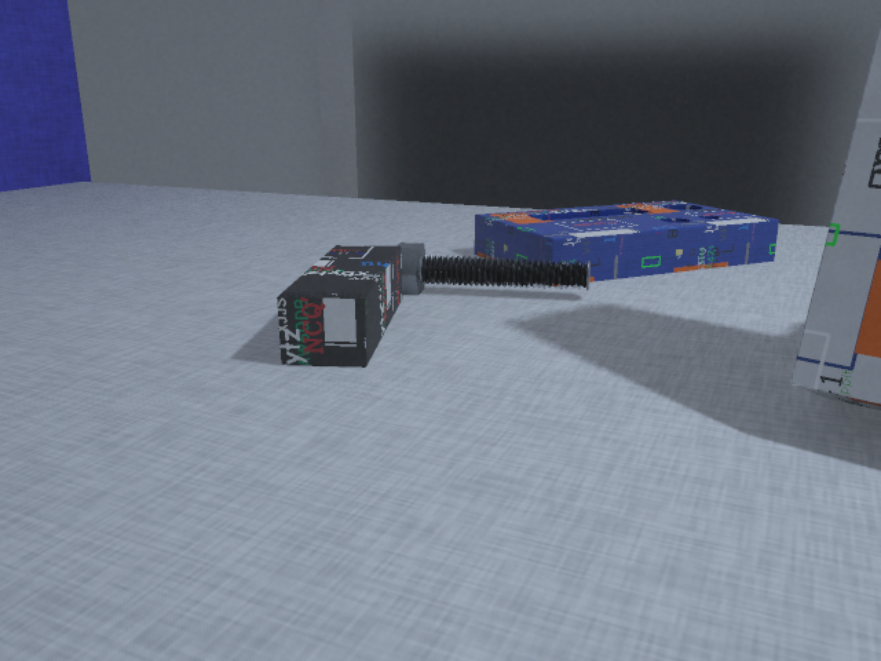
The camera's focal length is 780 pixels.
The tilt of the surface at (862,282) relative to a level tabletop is 68 deg.
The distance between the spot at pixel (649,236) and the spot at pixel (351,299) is 21.7 cm.
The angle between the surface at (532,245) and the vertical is 0 deg.
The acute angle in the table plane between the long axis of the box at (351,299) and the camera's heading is 5 deg.
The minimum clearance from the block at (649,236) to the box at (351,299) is 8.5 cm.
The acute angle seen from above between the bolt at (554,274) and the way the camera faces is 79 deg.
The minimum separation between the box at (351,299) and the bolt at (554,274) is 0.5 cm.
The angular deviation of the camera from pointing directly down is 73 deg.
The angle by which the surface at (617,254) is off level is 90 deg.
